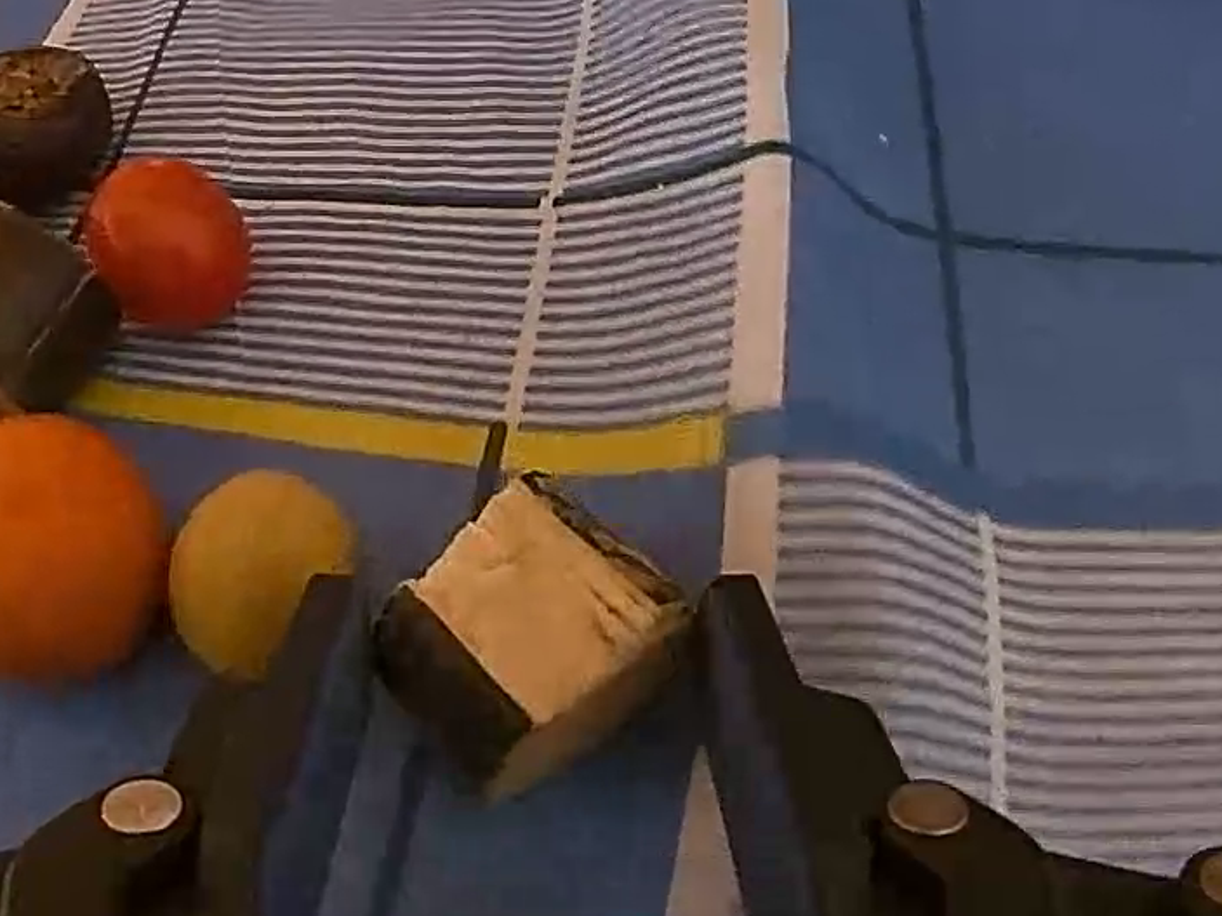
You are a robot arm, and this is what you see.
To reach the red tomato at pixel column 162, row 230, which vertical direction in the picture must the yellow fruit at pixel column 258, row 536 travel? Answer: up
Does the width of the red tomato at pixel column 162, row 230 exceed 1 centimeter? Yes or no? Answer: yes
